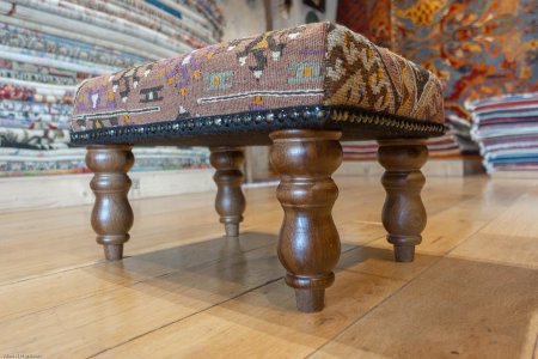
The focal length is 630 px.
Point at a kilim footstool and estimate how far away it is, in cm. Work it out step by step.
Position in the image: (273, 113)
Opposite edges: (72, 127), (438, 134)
Size in the image = √((438 − 72)² + (134 − 127)²) = 366 px
Physical size ≈ 51.0 cm
Depth = focal length × physical size / size in the image = 630 × 51.0 / 366 = 87.8 cm
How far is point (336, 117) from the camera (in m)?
0.796
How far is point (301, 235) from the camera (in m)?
0.828
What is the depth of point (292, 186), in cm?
82.3
